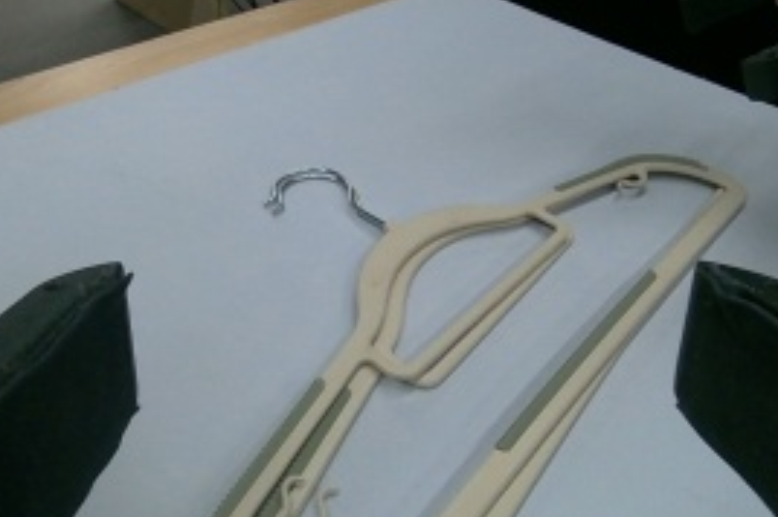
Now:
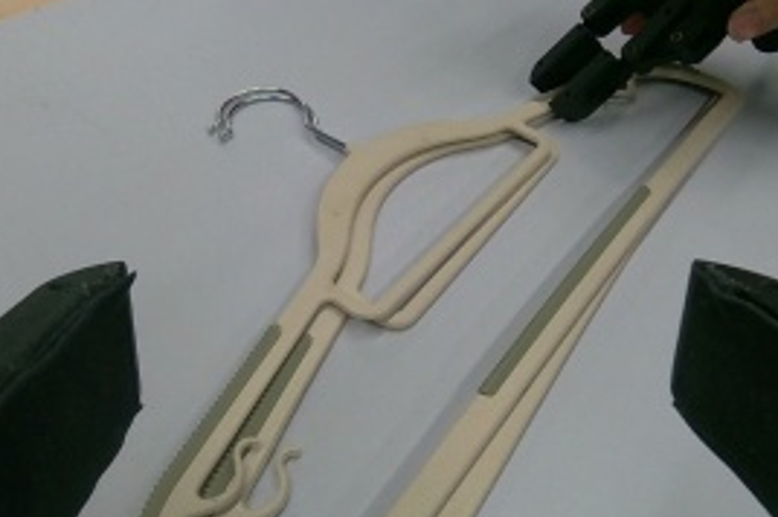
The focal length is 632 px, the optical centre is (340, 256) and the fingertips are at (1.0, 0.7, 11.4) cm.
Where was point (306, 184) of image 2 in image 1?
[348, 257]
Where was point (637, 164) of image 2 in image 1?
[646, 250]
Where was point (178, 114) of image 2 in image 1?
[236, 189]
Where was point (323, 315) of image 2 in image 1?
[361, 372]
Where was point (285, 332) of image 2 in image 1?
[329, 385]
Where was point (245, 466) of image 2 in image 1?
[291, 499]
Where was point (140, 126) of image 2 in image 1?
[204, 198]
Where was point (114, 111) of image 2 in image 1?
[182, 184]
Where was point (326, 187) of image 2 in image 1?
[367, 259]
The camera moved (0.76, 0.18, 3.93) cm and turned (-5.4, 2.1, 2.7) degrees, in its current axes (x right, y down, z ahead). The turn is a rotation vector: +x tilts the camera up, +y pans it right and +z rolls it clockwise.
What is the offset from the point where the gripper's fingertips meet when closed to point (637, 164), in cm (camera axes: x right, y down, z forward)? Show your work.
In image 1: (646, 250)
Lens distortion: small
Without the rotation = (646, 250) rotated by (5.4, -2.1, -2.7) degrees = (618, 177)
Shift in x = 618 - 637 = -19 px
Pixels from centre = 618 - 340 = 278 px
Depth = (focal length * move right - pixels from centre * move ahead) / shift = (632 * 0.76 - 278 * 3.93) / (-19) = (480.32 - 1092.54) / (-19) = -612.22 / (-19) = 32.2 cm
Right of the camera = (x - centre x) * depth / focal length = (637 - 340) * 32.2 / 632 = 15.1 cm
Down from the camera = (y - centre y) * depth / focal length = (164 - 256) * 32.2 / 632 = -4.7 cm
Offset = (right, down, depth) - fingertips = (15.1, -4.7, 32.2) - (1.0, 0.7, 11.4) = (14.1, -5.4, 20.8) cm
Would the fingertips close on that exact spot? no
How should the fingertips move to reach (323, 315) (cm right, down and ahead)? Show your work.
In image 1: (361, 372)
Lens distortion: small
Without the rotation = (361, 372) rotated by (5.4, -2.1, -2.7) degrees = (342, 311)
Shift in x = 342 - 323 = 19 px
Pixels from centre = 342 - 340 = 2 px
Depth = (focal length * move right - pixels from centre * move ahead) / shift = (632 * 0.76 - 2 * 3.93) / 19 = (480.32 - 7.86) / 19 = 472.46 / 19 = 24.9 cm
Right of the camera = (x - centre x) * depth / focal length = (323 - 340) * 24.9 / 632 = -0.7 cm
Down from the camera = (y - centre y) * depth / focal length = (315 - 256) * 24.9 / 632 = 2.3 cm
Offset = (right, down, depth) - fingertips = (-0.7, 2.3, 24.9) - (1.0, 0.7, 11.4) = (-1.7, 1.6, 13.5) cm
Would the fingertips close on that exact spot? no
